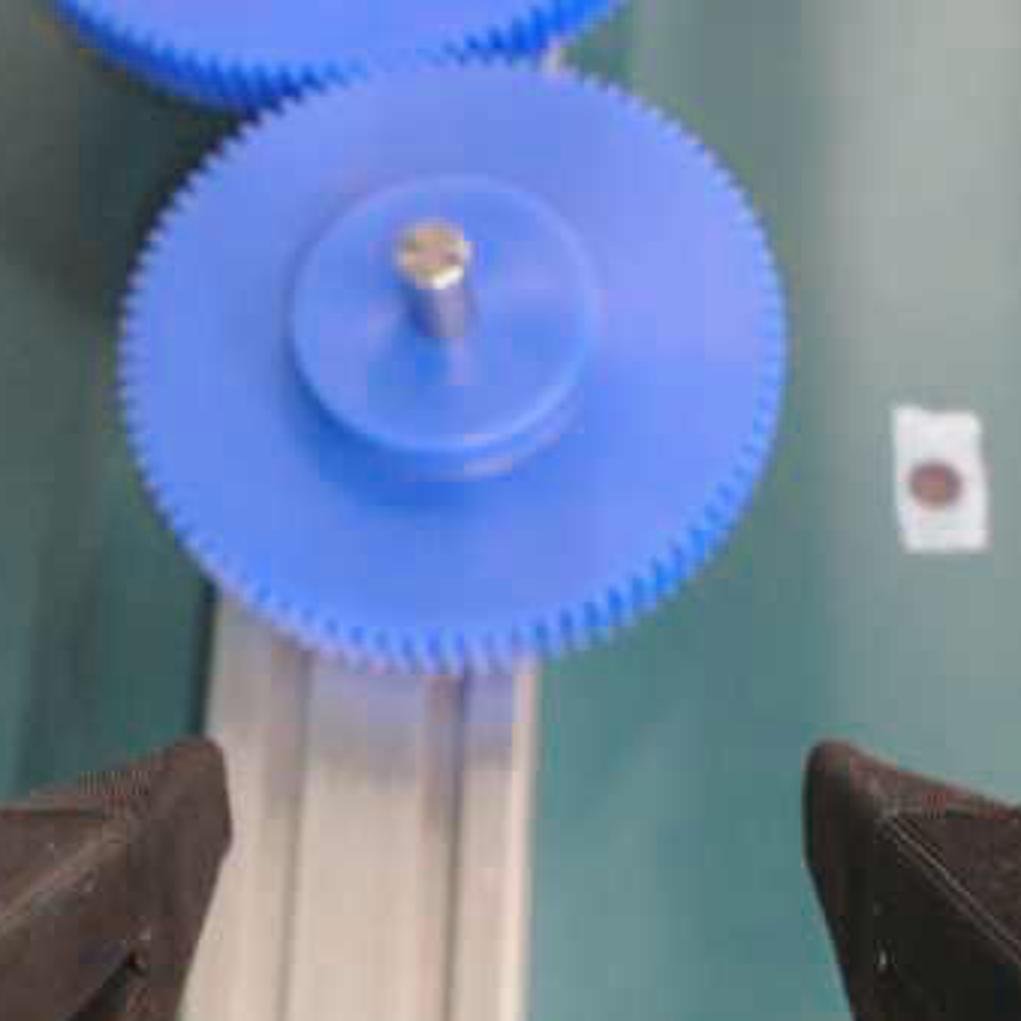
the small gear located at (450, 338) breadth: 12.1 centimetres
